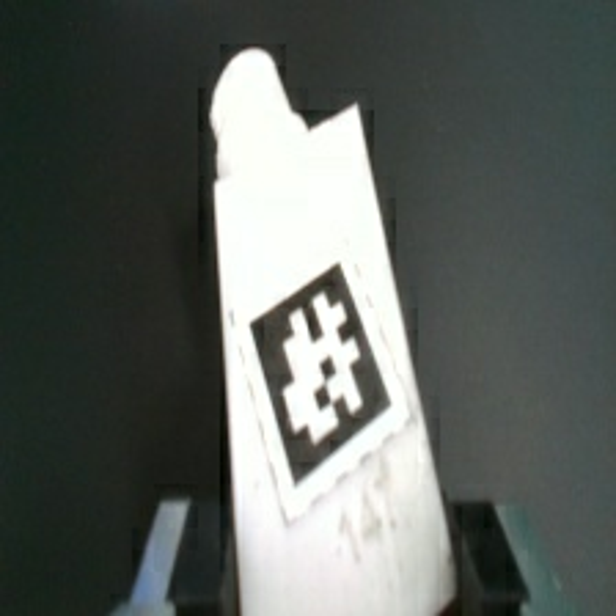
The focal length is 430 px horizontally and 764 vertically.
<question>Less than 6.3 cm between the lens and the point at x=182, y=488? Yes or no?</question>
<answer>no</answer>
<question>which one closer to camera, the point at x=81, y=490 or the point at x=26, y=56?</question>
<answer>the point at x=81, y=490</answer>
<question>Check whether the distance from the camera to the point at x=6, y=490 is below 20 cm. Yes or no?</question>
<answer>yes</answer>
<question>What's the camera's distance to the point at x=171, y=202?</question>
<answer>13.1 cm</answer>
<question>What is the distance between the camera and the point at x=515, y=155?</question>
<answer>14.9 cm</answer>
